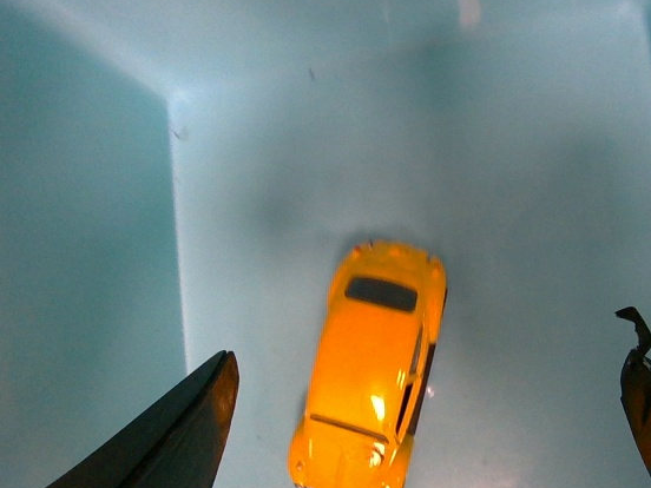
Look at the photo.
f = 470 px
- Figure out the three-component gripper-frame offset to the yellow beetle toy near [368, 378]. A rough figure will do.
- left 12 millimeters; down 45 millimeters; forward 38 millimeters
